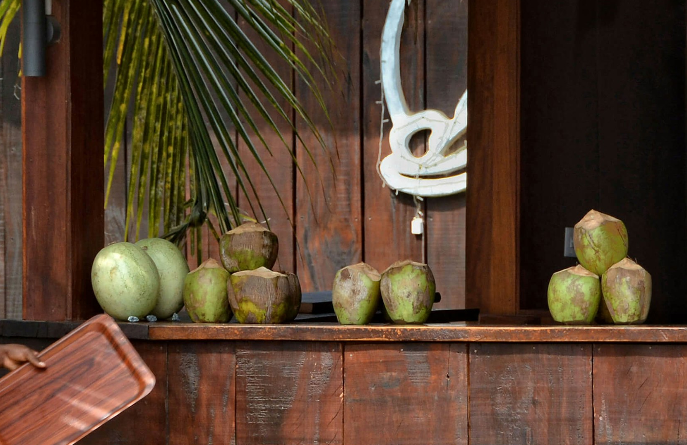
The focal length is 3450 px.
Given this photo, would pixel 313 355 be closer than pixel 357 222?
Yes

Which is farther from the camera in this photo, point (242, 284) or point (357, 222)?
point (357, 222)

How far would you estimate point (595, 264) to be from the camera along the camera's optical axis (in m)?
9.32

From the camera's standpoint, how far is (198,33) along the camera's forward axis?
42.6ft

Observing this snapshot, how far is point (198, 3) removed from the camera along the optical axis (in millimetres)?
12917

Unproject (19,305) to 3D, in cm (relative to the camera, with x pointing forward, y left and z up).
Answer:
(2083, 196, -50)

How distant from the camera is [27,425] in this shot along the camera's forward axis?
889 centimetres

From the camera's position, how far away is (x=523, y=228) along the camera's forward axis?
14.5m

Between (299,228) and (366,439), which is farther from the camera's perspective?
(299,228)

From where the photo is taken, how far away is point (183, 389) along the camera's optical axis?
29.7ft

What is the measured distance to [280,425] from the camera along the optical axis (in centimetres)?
900

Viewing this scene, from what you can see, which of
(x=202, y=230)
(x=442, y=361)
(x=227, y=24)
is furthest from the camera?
(x=202, y=230)

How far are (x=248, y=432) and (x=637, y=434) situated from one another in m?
1.03

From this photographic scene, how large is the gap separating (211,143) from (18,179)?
5.98 meters

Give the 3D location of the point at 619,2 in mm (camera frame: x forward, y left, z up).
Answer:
(15158, -1205, 963)

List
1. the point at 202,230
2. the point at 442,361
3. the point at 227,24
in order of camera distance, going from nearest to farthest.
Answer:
1. the point at 442,361
2. the point at 227,24
3. the point at 202,230

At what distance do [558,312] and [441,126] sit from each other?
9.98 m

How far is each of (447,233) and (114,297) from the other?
33.4 feet

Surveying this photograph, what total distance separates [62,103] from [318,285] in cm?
1051

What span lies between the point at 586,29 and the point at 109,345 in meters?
6.46

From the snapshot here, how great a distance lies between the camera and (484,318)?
40.7 ft

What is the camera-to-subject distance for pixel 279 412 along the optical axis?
8989 millimetres

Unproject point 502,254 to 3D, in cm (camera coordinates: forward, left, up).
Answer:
(1255, -58, -12)
